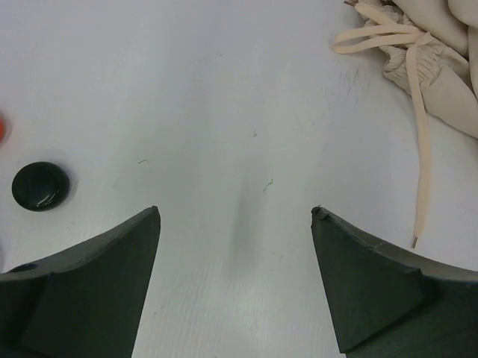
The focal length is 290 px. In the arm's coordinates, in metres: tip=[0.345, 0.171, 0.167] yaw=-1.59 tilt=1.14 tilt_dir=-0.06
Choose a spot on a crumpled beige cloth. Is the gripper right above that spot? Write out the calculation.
Crumpled beige cloth: pixel (429, 52)
Spot straight below the gripper: (222, 234)
Offset right in the picture ≈ 0.226 m
Offset up in the picture ≈ 0.197 m
Picture right, in the arm's axes = (cos(yaw), sin(yaw)) = (cos(-1.59), sin(-1.59)) = (-0.019, -1.000)
Picture up, in the arm's axes = (-sin(yaw), cos(yaw)) = (1.000, -0.019)
Move = offset right · picture right + offset up · picture up = 0.226 · (-0.019, -1.000) + 0.197 · (1.000, -0.019) = (0.193, -0.230) m
Target = tip + move = (0.345, 0.171) + (0.193, -0.230) = (0.538, -0.059) m
Length of the move = √(0.193² + (-0.230)²) = 0.300 m
Lined up (within 0.02 m)? 0.300 ≥ 0.02, so no
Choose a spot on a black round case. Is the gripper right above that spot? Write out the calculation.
Black round case: pixel (41, 187)
Spot straight below the gripper: (222, 234)
Offset right in the picture ≈ -0.172 m
Offset up in the picture ≈ 0.040 m
Picture right, in the arm's axes = (cos(yaw), sin(yaw)) = (cos(-1.59), sin(-1.59)) = (-0.019, -1.000)
Picture up, in the arm's axes = (-sin(yaw), cos(yaw)) = (1.000, -0.019)
Move = offset right · picture right + offset up · picture up = -0.172 · (-0.019, -1.000) + 0.040 · (1.000, -0.019) = (0.043, 0.171) m
Target = tip + move = (0.345, 0.171) + (0.043, 0.171) = (0.388, 0.342) m
Length of the move = √(0.043² + 0.171²) = 0.176 m
Lined up (within 0.02 m)? 0.176 ≥ 0.02, so no
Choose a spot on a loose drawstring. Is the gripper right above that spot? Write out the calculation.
Loose drawstring: pixel (424, 162)
Spot straight below the gripper: (222, 234)
Offset right in the picture ≈ 0.235 m
Offset up in the picture ≈ 0.083 m
Picture right, in the arm's axes = (cos(yaw), sin(yaw)) = (cos(-1.59), sin(-1.59)) = (-0.019, -1.000)
Picture up, in the arm's axes = (-sin(yaw), cos(yaw)) = (1.000, -0.019)
Move = offset right · picture right + offset up · picture up = 0.235 · (-0.019, -1.000) + 0.083 · (1.000, -0.019) = (0.079, -0.237) m
Target = tip + move = (0.345, 0.171) + (0.079, -0.237) = (0.424, -0.066) m
Length of the move = √(0.079² + (-0.237)²) = 0.250 m
Lined up (within 0.02 m)? 0.250 ≥ 0.02, so no
